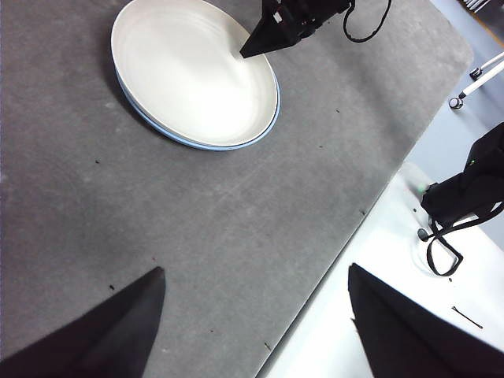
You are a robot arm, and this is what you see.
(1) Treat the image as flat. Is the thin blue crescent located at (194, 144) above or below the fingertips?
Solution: Above
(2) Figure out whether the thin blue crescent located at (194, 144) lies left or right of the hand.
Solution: Left
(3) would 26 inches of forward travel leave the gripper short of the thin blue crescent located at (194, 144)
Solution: No
